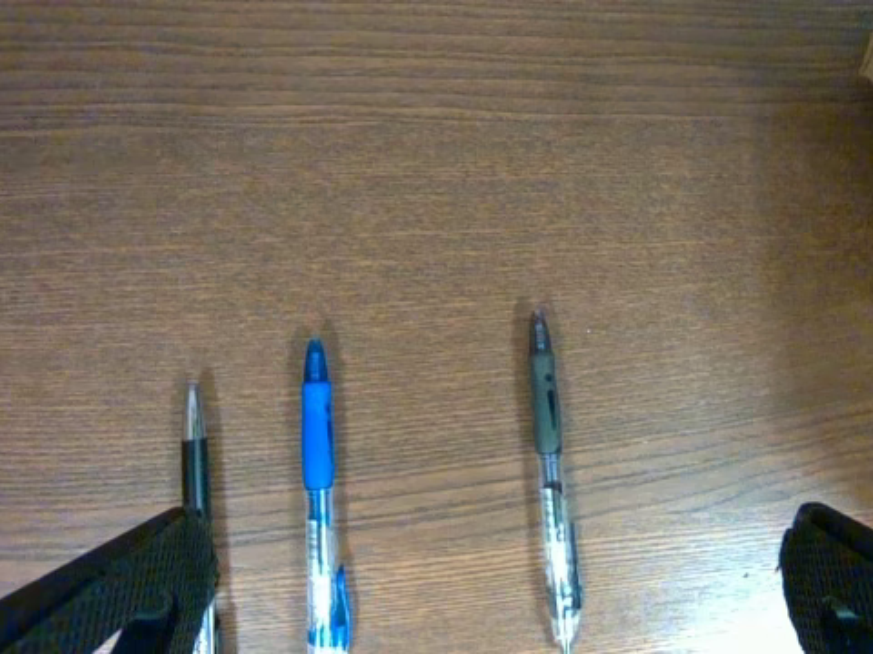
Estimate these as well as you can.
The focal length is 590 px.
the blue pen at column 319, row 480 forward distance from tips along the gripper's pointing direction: 10.6 centimetres
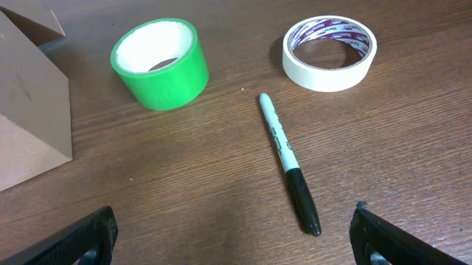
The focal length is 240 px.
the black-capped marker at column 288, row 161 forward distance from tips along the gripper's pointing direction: 9.5 centimetres
